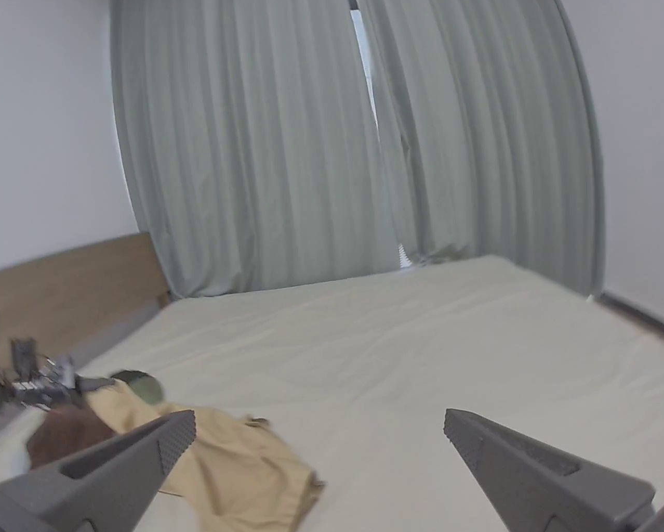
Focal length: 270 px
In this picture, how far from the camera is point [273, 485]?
The camera is separated from point [273, 485] by 0.334 m.

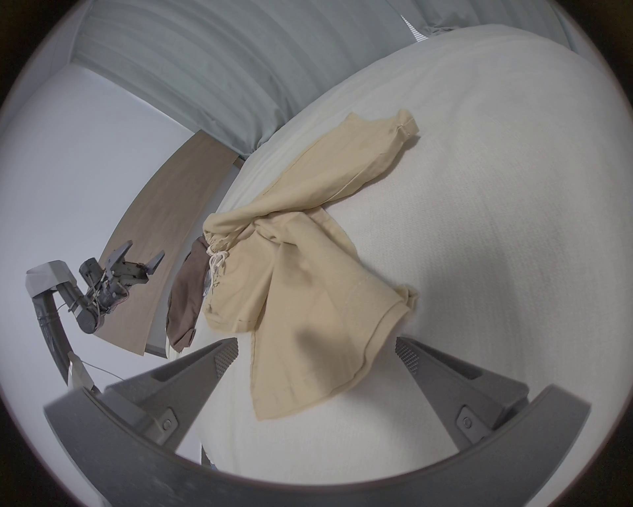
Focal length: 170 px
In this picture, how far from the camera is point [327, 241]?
The camera is separated from point [327, 241] by 0.143 m.

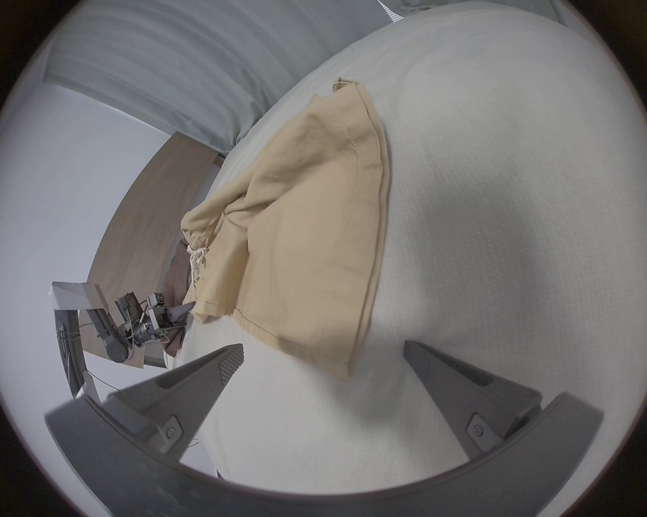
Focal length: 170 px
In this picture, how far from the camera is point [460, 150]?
The camera is separated from point [460, 150] by 0.072 m.

